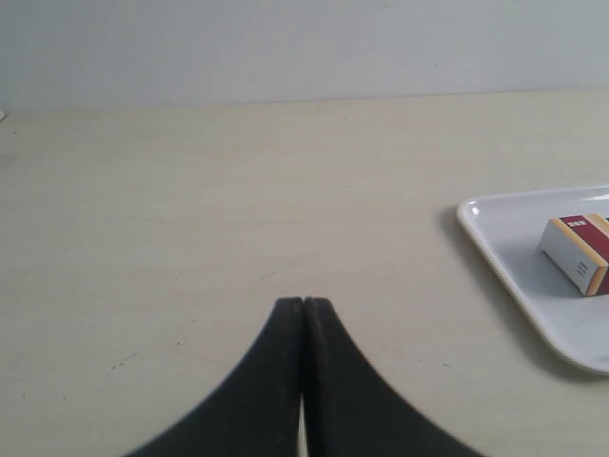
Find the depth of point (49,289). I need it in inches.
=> Looks like 14.8 inches.
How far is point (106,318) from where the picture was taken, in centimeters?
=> The depth is 35.0 centimeters.
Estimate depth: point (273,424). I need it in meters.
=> 0.065 meters or so.
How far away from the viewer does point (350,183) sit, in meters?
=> Point (350,183) sits about 0.494 meters away.
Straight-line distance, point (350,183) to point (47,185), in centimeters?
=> ~32.3 centimeters
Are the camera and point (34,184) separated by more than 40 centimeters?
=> Yes.
